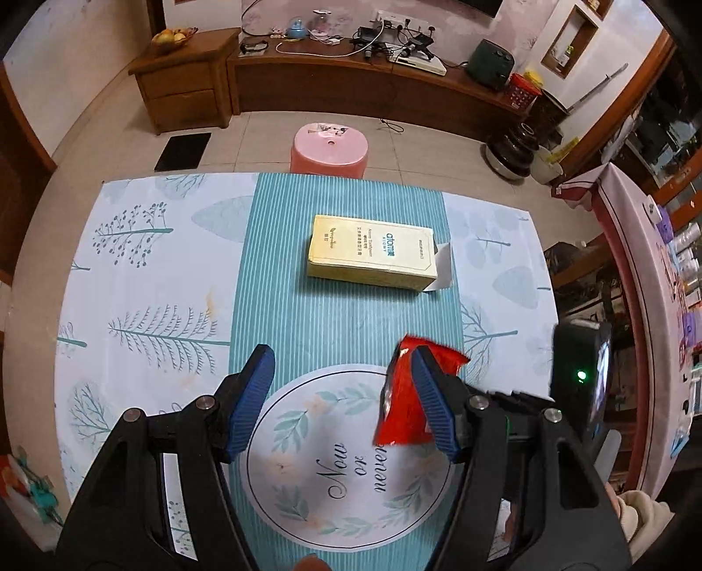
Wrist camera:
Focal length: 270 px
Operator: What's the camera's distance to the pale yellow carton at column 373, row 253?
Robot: approximately 24.2 cm
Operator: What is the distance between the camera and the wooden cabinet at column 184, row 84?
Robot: approximately 91.8 cm
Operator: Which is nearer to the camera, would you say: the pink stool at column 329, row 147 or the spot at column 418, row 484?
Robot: the spot at column 418, row 484
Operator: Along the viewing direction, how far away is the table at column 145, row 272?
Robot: approximately 24.0 cm
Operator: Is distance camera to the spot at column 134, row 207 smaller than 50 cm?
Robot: yes
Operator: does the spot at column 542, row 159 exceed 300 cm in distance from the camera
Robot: no
